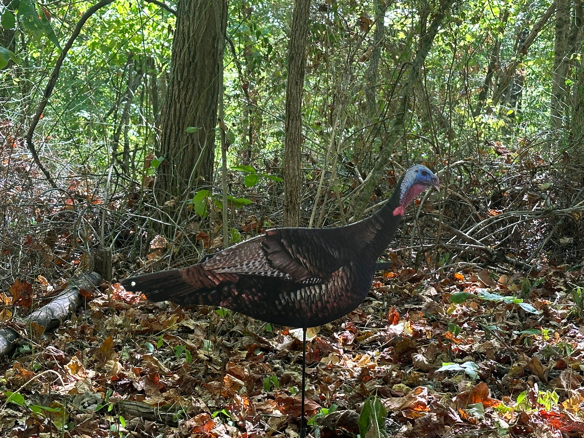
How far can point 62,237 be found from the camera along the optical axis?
18.1 ft

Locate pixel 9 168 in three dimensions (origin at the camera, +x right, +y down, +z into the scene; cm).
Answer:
(-270, -48, 537)

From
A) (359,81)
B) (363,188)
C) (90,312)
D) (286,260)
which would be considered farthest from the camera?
(359,81)

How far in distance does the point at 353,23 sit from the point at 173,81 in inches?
103

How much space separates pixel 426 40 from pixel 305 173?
6.74 ft

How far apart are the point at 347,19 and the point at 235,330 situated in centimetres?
422

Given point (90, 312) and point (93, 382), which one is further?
point (90, 312)

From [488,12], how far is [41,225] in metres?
9.89

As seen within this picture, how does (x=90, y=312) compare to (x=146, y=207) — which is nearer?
(x=90, y=312)

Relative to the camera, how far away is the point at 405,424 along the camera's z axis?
2.87 meters

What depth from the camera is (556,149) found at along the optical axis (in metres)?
6.74

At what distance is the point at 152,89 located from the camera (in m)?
8.59

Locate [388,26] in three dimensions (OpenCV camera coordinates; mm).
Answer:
(1272, -2552, 7418)

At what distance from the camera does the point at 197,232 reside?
486 centimetres

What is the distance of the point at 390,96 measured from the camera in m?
4.98

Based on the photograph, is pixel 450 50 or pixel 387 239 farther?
pixel 450 50

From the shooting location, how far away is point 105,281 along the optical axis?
15.5 feet

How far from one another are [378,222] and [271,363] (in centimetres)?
126

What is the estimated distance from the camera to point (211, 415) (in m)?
2.97

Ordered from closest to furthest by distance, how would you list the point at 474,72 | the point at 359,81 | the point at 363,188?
the point at 363,188 → the point at 359,81 → the point at 474,72

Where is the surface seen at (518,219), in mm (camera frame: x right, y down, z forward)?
(2428, 7, 6020)

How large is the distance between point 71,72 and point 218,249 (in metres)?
8.96

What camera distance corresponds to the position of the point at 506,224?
6020 millimetres
